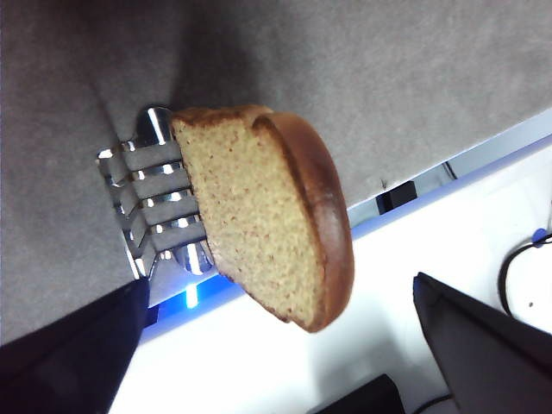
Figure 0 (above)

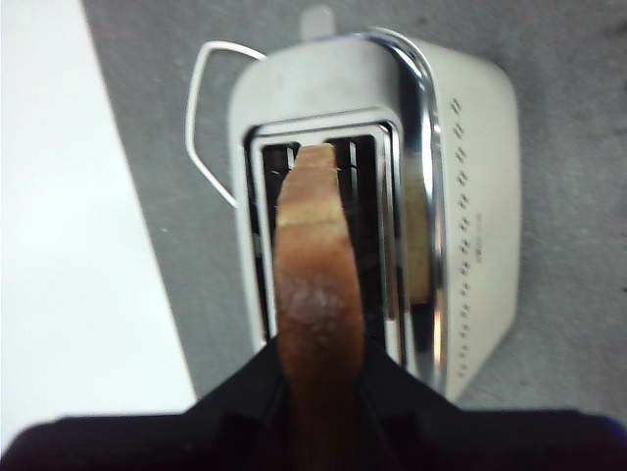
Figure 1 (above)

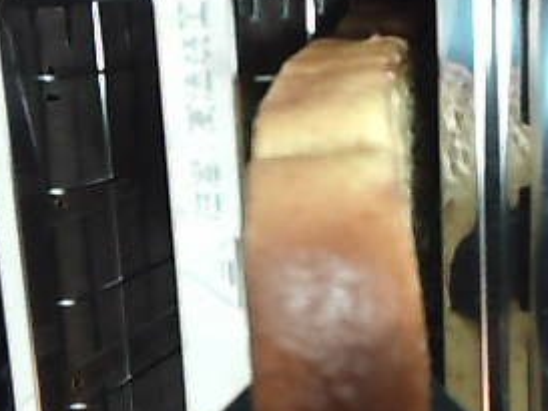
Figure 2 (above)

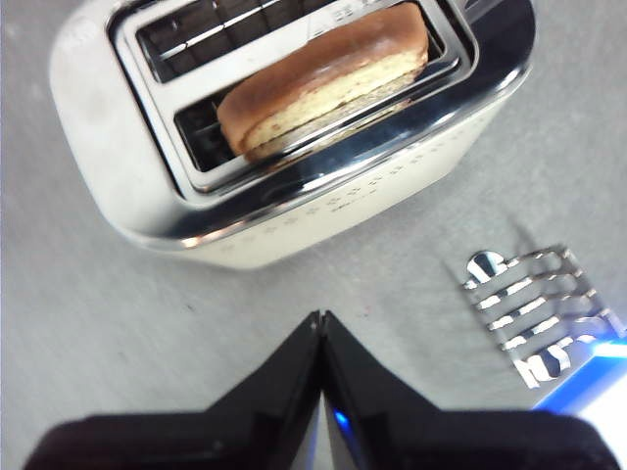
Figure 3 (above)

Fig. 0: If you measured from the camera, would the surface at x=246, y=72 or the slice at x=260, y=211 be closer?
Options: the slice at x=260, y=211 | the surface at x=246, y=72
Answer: the slice at x=260, y=211
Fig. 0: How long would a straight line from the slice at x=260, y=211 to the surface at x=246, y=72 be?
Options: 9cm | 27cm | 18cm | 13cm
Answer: 13cm
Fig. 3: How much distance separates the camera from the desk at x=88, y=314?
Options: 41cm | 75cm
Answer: 41cm
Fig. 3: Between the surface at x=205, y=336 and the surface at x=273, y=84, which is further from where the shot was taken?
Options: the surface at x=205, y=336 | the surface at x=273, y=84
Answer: the surface at x=205, y=336
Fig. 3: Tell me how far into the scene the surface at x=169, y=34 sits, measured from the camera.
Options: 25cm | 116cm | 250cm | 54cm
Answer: 25cm
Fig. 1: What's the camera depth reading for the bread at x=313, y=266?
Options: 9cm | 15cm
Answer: 9cm
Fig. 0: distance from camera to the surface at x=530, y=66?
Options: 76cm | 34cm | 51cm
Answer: 34cm
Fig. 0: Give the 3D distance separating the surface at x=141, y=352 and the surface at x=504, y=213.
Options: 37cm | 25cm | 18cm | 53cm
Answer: 37cm
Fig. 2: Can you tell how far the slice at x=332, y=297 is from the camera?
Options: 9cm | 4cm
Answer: 9cm
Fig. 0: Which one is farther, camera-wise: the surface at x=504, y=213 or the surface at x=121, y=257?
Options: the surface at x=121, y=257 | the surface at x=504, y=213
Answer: the surface at x=504, y=213
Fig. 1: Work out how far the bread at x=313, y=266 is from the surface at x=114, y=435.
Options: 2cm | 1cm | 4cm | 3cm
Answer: 4cm
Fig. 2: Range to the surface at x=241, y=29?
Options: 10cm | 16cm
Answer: 16cm
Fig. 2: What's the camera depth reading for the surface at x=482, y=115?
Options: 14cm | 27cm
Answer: 14cm
